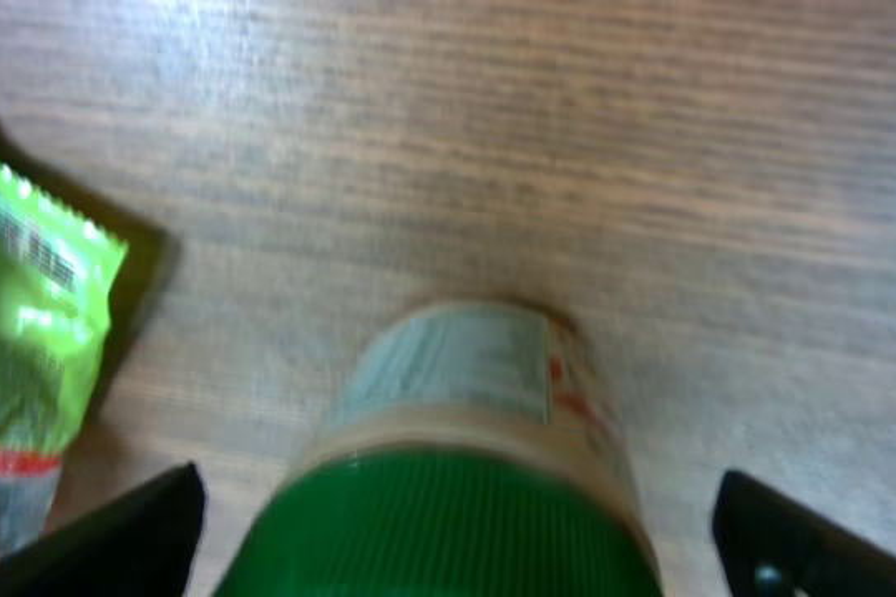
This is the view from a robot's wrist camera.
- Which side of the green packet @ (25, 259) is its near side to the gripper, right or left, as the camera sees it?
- Right
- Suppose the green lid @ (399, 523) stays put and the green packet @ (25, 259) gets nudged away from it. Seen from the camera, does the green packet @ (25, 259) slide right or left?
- Left
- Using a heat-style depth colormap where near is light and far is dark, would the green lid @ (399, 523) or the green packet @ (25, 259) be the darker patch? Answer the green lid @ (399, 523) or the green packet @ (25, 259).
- The green packet
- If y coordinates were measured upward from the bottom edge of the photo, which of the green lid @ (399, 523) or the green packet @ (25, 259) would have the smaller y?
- The green lid
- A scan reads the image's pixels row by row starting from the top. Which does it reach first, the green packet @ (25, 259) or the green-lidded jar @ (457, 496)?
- The green packet
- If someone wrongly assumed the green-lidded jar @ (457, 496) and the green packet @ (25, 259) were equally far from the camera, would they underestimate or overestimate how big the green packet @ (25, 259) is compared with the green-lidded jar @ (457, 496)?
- Underestimate
